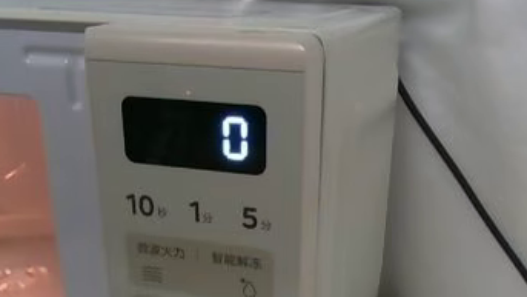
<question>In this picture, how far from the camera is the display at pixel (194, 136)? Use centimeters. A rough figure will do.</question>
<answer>21 cm.</answer>
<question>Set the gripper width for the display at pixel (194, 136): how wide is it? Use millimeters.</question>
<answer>23 mm.</answer>
